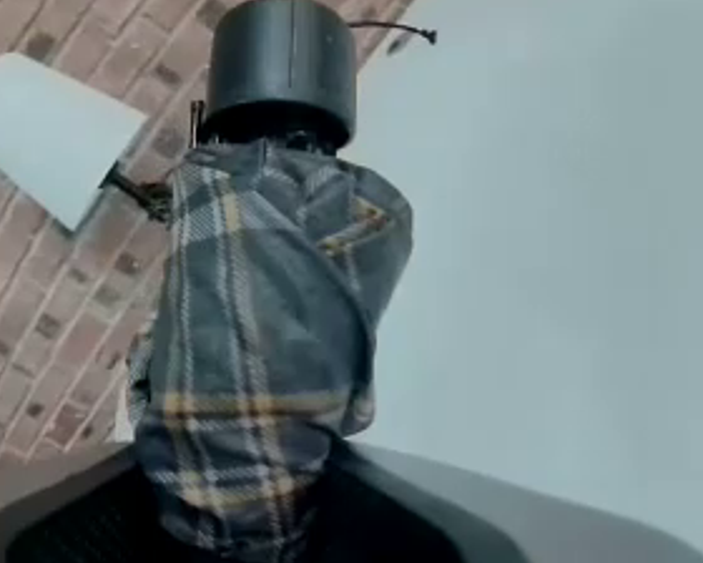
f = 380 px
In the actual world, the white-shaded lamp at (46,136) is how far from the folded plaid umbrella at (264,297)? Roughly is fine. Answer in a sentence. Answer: Taking depth into account, the white-shaded lamp at (46,136) and the folded plaid umbrella at (264,297) are 14 in apart.
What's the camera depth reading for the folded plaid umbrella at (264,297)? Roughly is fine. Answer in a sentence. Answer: From where the picture was taken, the folded plaid umbrella at (264,297) is about 3 in away.
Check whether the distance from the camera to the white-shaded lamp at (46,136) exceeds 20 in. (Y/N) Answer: N
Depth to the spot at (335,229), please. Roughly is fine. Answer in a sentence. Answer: Relative to the camera, the spot at (335,229) sits at a depth of 3 in.
